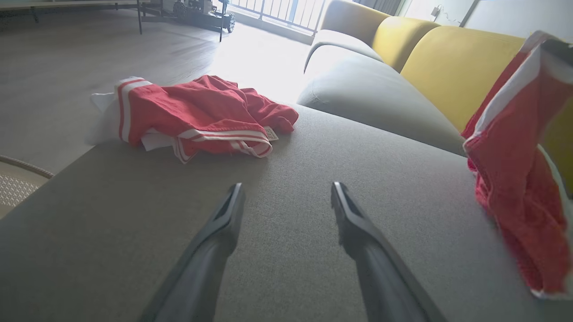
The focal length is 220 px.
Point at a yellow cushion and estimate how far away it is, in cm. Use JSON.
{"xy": [400, 31], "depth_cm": 164.0}
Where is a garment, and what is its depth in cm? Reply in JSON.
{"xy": [195, 115], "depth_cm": 24.8}
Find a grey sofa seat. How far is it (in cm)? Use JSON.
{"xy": [355, 88], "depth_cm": 71.1}
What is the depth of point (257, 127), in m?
0.267
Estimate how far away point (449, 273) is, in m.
0.212
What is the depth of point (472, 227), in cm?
26.9
